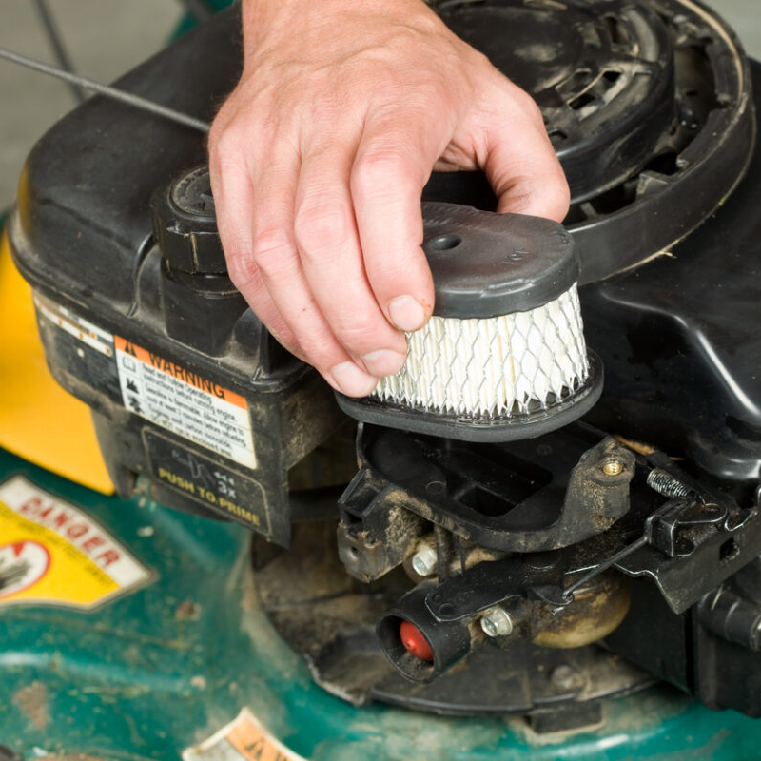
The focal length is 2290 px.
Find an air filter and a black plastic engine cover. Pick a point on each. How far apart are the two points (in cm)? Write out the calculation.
Air filter: at (493, 333), depth ~ 62.5 cm
Black plastic engine cover: at (667, 329), depth ~ 68.4 cm
Offset in the image plane ~ 5.2 cm
Depth offset = 68.4 - 62.5 = 5.9 cm
Straight-line distance = sqrt(offset in the image plane**2 + depth offset**2) = sqrt(5.2**2 + 5.9**2) = 7.9 cm
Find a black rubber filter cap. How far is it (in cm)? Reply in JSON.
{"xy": [495, 261], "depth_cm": 61.9}
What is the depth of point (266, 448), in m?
0.715
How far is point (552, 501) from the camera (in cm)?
67.6
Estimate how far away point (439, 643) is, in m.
0.672
